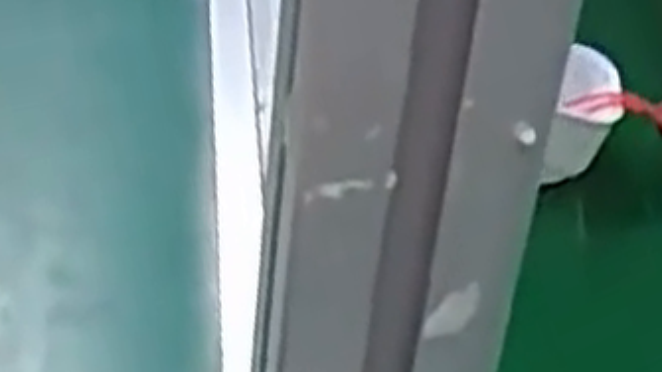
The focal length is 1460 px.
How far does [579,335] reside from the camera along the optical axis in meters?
0.501

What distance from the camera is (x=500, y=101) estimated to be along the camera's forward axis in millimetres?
229

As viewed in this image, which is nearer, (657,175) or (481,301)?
(481,301)

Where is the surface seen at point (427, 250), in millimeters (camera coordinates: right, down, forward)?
(16, 11, 247)

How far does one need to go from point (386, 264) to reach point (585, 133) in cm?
27.7

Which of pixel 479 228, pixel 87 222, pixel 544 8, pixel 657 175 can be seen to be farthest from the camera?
pixel 657 175

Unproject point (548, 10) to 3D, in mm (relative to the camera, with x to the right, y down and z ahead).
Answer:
(32, -26, 221)

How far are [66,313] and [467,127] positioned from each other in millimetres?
242

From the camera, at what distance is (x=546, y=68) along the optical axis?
0.228 metres

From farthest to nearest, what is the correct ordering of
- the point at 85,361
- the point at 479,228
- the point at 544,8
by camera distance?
the point at 85,361, the point at 479,228, the point at 544,8

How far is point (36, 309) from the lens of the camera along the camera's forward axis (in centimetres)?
44.5

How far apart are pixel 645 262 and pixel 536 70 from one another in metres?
0.308

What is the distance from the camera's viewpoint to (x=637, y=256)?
523 mm

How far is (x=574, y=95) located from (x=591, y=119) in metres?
0.019

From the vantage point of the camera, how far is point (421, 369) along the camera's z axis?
0.264 meters

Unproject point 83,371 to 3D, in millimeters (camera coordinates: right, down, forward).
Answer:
(-72, 54, 423)

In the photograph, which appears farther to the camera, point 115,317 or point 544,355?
point 544,355

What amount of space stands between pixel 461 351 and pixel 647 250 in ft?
0.913

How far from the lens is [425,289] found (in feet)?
0.823

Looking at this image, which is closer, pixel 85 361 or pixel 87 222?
pixel 85 361

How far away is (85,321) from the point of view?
0.444 meters

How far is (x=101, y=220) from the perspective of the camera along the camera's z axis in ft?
1.599
